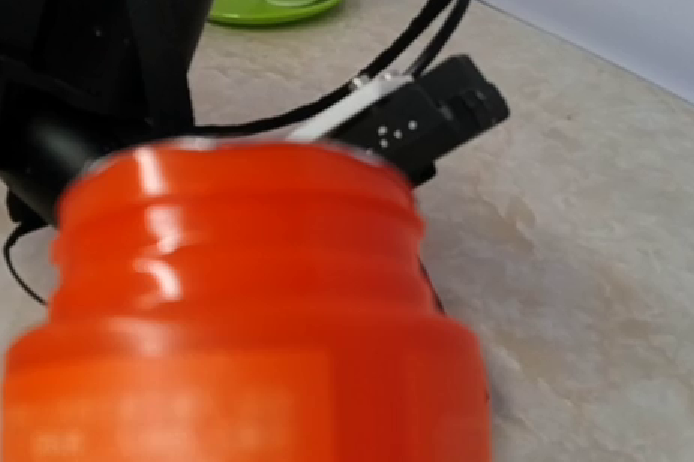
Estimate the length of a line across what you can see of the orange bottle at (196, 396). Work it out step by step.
True size ≈ 4.9 cm
Endpoints: (5, 396), (484, 396)
Size in the image = 484 − 5 = 479 px
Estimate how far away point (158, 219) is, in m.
0.070
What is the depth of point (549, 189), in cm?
42.1
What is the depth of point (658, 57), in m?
0.537
